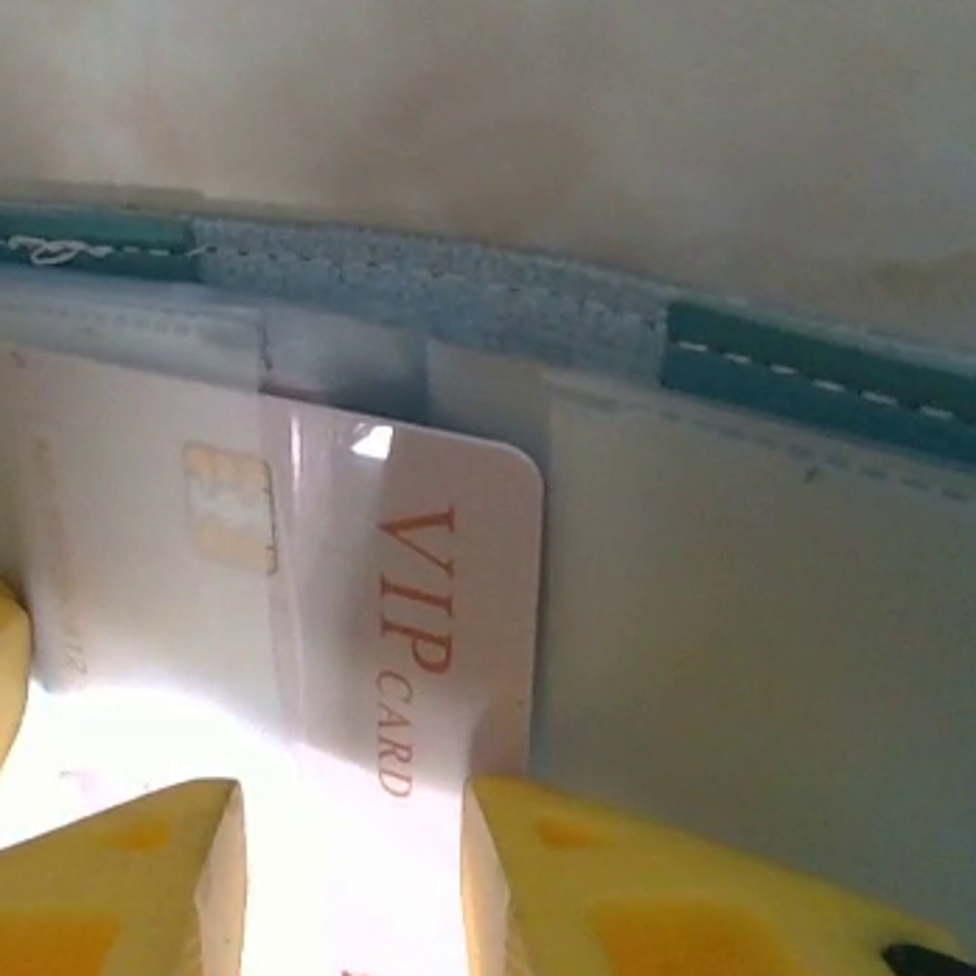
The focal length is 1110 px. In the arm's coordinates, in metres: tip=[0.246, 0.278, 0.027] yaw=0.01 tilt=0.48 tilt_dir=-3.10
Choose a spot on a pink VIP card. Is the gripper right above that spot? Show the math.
Pink VIP card: pixel (287, 584)
Where the gripper would land: (397, 765)
Gap right in the image ≈ -0.012 m
Gap up in the image ≈ 0.016 m
Image right, in the arm's axes = (cos(yaw), sin(yaw)) = (cos(0.01), sin(0.01)) = (1.000, 0.010)
Image up, in the arm's axes = (-sin(yaw), cos(yaw)) = (-0.010, 1.000)
Move = gap right · image right + gap up · image up = -0.012 · (1.000, 0.010) + 0.016 · (-0.010, 1.000) = (-0.012, 0.016) m
New position = tip + move = (0.246, 0.278) + (-0.012, 0.016) = (0.234, 0.294) m
Distance to move = √((-0.012)² + 0.016²) = 0.02000 m
Lined up (within 0.02 m)? 0.02000 ≥ 0.02, so no
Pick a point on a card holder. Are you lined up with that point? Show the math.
Card holder: pixel (893, 612)
Where the gripper would land: (397, 765)
Gap right in the image ≈ 0.035 m
Gap up in the image ≈ 0.024 m
Image right, in the arm's axes = (cos(yaw), sin(yaw)) = (cos(0.01), sin(0.01)) = (1.000, 0.010)
Image up, in the arm's axes = (-sin(yaw), cos(yaw)) = (-0.010, 1.000)
Move = gap right · image right + gap up · image up = 0.035 · (1.000, 0.010) + 0.024 · (-0.010, 1.000) = (0.035, 0.024) m
New position = tip + move = (0.246, 0.278) + (0.035, 0.024) = (0.281, 0.302) m
Distance to move = √(0.035² + 0.024²) = 0.042 m
Lined up (within 0.02 m)? 0.042 ≥ 0.02, so no
